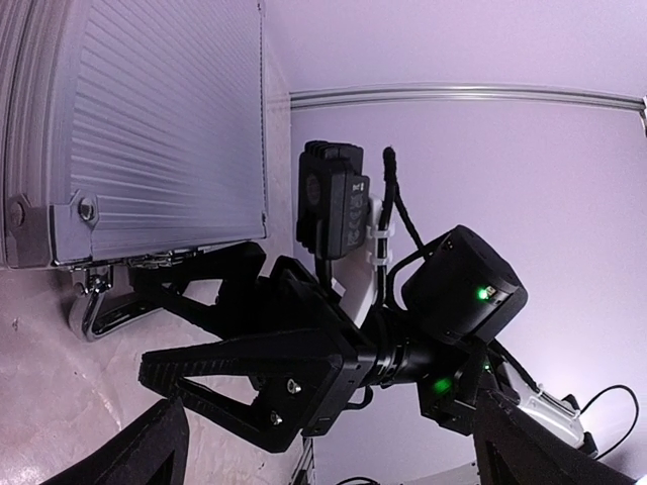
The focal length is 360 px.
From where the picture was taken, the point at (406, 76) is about 68.3 centimeters away.
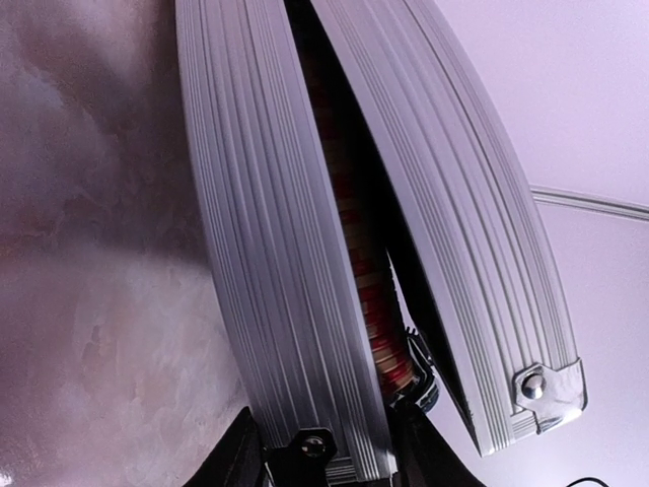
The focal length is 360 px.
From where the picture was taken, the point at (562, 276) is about 66.3 centimeters away.
